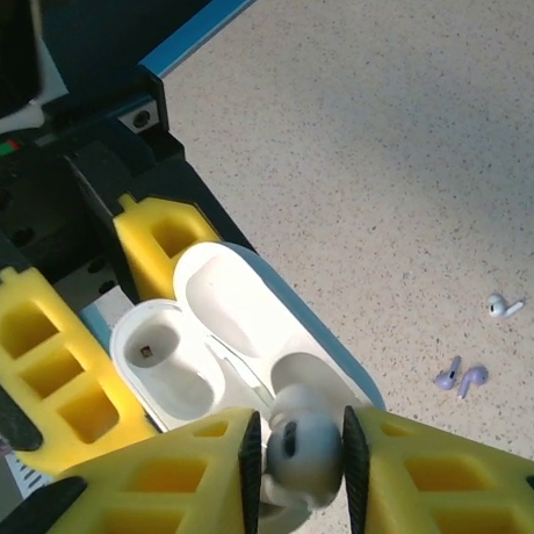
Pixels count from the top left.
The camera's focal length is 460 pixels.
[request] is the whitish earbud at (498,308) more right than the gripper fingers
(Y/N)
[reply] Y
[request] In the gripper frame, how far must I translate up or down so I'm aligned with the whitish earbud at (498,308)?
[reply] For the arm to point straight at the whitish earbud at (498,308), its up/down shift in the gripper frame is 15.9cm down.
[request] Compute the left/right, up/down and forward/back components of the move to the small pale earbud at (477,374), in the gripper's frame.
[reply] The fingertips will meet the small pale earbud at (477,374) after a gripper-frame move of 16.2cm right, 20.1cm down and 25.3cm forward.
